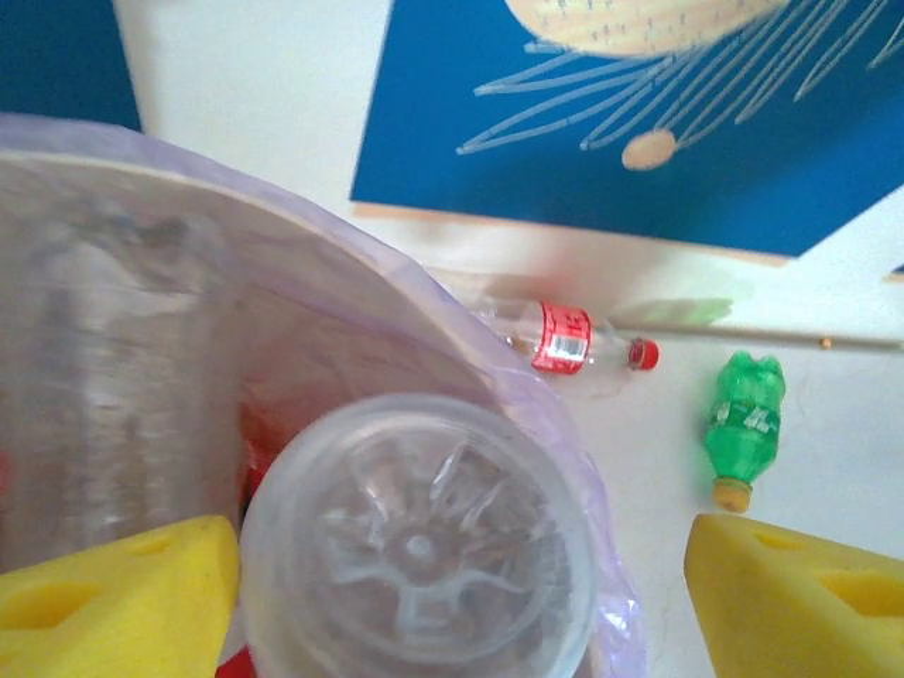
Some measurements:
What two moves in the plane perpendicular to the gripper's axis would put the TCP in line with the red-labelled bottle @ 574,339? It's 10.0 centimeters to the right and 13.7 centimeters down.
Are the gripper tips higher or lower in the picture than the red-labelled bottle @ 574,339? The gripper tips are lower in the picture.
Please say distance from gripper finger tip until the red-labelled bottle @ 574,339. About 40.1 centimeters from the red-labelled bottle @ 574,339.
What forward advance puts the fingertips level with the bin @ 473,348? I'd say 7.3 centimeters.
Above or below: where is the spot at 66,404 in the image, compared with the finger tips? In the image, the spot at 66,404 is above the finger tips.
